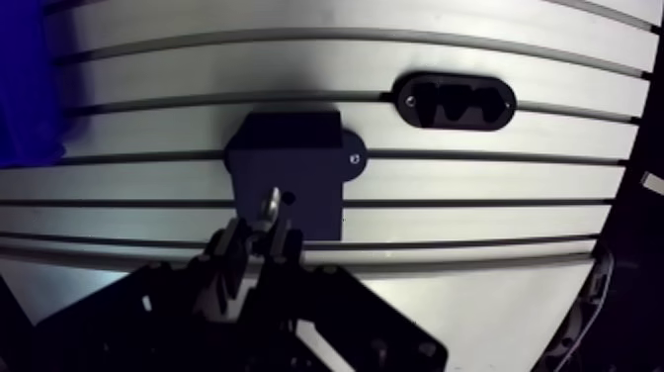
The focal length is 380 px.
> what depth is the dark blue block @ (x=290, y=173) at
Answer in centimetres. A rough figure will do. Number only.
25
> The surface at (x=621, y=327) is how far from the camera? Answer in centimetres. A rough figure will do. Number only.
214
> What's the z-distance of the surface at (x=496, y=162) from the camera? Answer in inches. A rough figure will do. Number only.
13
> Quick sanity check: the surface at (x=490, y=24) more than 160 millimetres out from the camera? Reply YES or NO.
YES
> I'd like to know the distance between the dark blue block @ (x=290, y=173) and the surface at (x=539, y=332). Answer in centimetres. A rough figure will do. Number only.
43
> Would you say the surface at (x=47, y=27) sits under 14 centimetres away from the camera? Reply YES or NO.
NO
